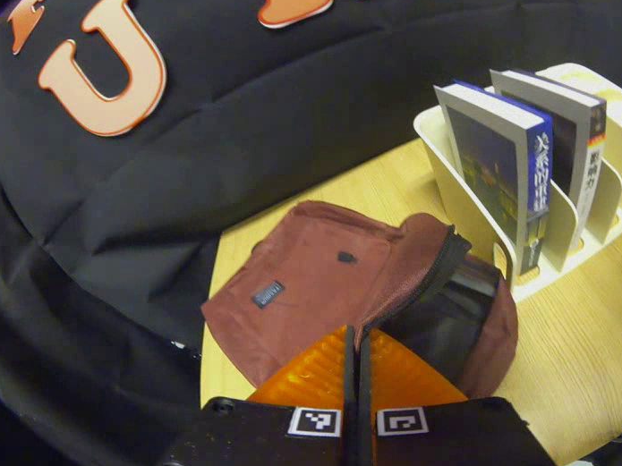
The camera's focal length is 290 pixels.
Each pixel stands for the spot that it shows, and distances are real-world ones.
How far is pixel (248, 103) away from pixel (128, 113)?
approx. 23 cm
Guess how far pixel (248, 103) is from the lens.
approx. 44 cm
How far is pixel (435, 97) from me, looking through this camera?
approx. 48 cm
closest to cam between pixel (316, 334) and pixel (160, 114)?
pixel (316, 334)
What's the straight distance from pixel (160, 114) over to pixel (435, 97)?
approx. 53 cm
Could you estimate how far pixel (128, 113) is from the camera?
approx. 40 cm
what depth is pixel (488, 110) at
approx. 19 cm
